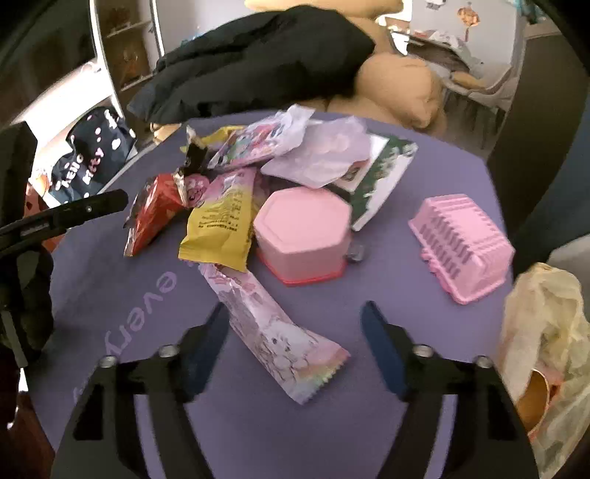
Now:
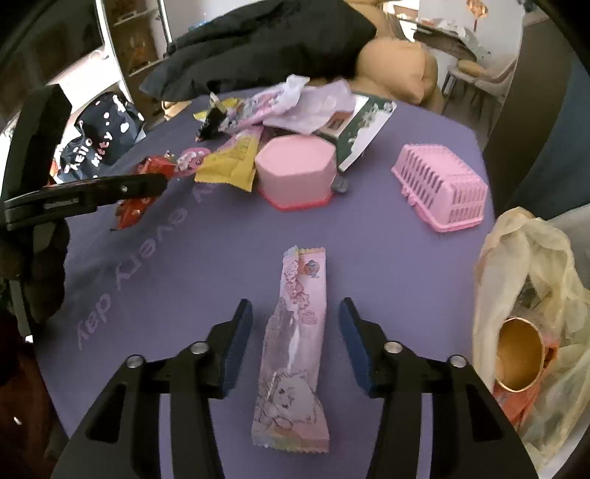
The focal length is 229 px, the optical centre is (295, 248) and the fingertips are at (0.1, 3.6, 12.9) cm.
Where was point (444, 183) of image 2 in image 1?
[474, 255]
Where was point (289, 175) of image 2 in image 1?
[297, 251]
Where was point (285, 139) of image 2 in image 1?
[289, 193]
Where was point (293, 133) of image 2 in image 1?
[298, 185]
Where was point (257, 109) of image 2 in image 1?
[253, 146]
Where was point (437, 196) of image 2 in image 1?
[464, 268]
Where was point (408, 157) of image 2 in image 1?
[431, 214]
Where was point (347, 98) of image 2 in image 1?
[362, 139]
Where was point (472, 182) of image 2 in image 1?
[499, 248]
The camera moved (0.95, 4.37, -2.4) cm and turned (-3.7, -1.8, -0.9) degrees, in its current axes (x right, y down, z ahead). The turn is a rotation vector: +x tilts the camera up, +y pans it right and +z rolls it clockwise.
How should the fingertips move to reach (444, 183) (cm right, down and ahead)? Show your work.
In image 1: (474, 255)
Lens distortion: too large to triangulate
Depth by eye ≈ 12.8 cm
Right of the camera ≈ 10.2 cm
Down from the camera ≈ -4.4 cm
From the fingertips = (right, down, depth) - fingertips = (10.2, -4.4, 12.8) - (0.1, 3.6, 12.9) = (10.1, -8.0, -0.1) cm
Between the fingers? no
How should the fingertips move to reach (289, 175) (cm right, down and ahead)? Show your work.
In image 1: (297, 251)
Lens distortion: small
Corrected for the turn = (297, 251) rotated by (3.7, 1.8, 0.9) degrees = (304, 236)
Disparity in y = 236 - 175 = 61 px
Pixels from centre = 236 - 248 = -12 px
Depth = (focal length · move down - pixels from centre · move ahead) / disparity = (229 · 4.37 - (-12) · (-2.4)) / 61 = (1000.73 - 28.8) / 61 = 971.93 / 61 = 15.9 cm
Right of the camera ≈ -0.4 cm
Down from the camera ≈ -5.3 cm
From the fingertips = (right, down, depth) - fingertips = (-0.4, -5.3, 15.9) - (0.1, 3.6, 12.9) = (-0.5, -8.9, 3.0) cm
Between the fingers? no
